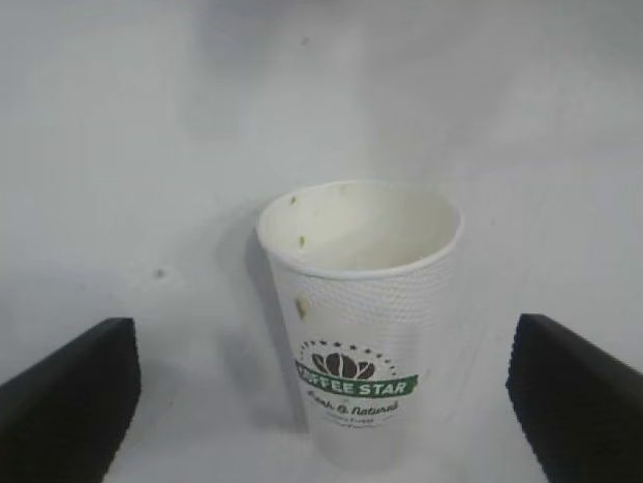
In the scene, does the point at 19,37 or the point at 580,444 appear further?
the point at 19,37

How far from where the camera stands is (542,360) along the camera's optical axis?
10.9cm

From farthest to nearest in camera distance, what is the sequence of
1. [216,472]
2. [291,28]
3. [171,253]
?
[216,472]
[171,253]
[291,28]

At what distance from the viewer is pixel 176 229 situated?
0.919ft

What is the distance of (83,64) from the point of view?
0.840ft

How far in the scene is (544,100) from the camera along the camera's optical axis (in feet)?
0.776

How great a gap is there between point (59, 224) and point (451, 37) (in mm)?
218

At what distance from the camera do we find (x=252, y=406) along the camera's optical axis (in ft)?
1.064

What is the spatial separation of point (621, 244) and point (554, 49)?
0.101 m

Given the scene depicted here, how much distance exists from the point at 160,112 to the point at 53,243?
97 millimetres

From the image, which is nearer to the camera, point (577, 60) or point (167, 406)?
point (577, 60)

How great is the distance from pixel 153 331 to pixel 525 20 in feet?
0.802

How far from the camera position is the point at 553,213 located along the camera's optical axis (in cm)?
25.7

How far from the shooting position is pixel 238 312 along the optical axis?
11.64 inches

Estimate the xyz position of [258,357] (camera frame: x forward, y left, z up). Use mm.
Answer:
(310, 36, -67)

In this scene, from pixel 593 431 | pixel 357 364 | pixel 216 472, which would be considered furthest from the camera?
pixel 216 472

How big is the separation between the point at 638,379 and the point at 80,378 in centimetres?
9.7

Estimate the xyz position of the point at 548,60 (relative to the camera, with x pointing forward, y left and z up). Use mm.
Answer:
(231, -99, 79)

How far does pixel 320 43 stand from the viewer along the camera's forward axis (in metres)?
0.239

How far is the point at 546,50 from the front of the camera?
0.230 m

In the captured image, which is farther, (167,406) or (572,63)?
(167,406)

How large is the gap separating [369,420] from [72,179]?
18.9 cm

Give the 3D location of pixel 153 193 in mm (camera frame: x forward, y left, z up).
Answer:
(274, 86, 24)
